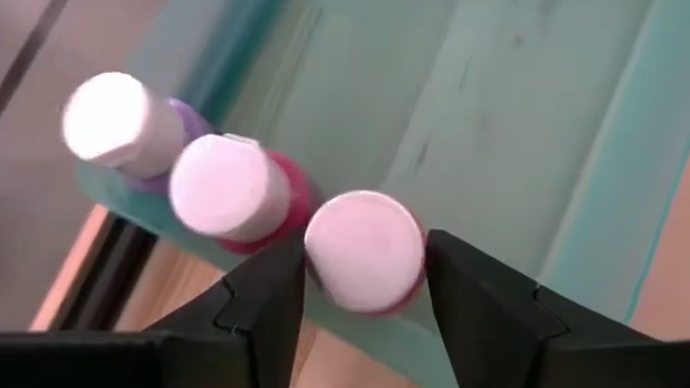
| more distant: the point at (324,133) or the small red bottle located at (361,251) | point at (324,133) |
| distance between the point at (223,223) and the small red bottle located at (361,251) (centimetres) | 3 |
| the point at (647,13) distance from lens (centimetres) | 19 |
| depth to the point at (413,81) (centimetres) | 21 |
| the point at (11,239) distance from lens (centimetres) | 119 |
| the point at (437,348) depth (centimetres) | 18 |
| the point at (245,293) z distance from camera (centimetres) | 7 |
| range to the point at (223,223) (centimetres) | 10 |
